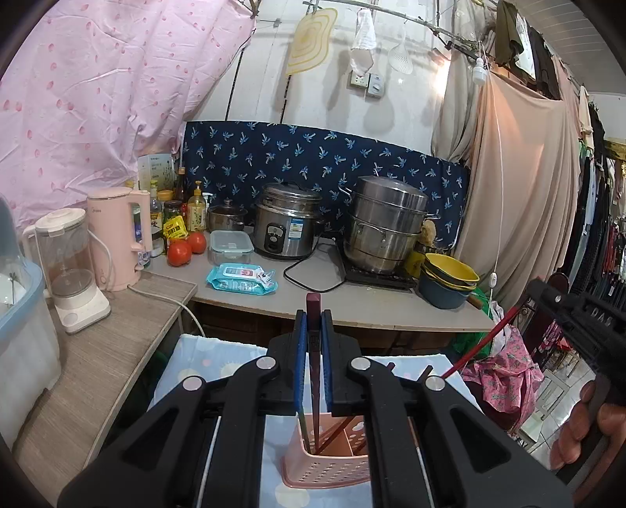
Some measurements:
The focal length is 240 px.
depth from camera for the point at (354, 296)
76.1 centimeters
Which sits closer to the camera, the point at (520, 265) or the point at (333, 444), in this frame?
the point at (333, 444)
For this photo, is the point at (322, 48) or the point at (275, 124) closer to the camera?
the point at (322, 48)
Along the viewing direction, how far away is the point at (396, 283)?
84.0 centimeters
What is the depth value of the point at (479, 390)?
73.3 centimeters
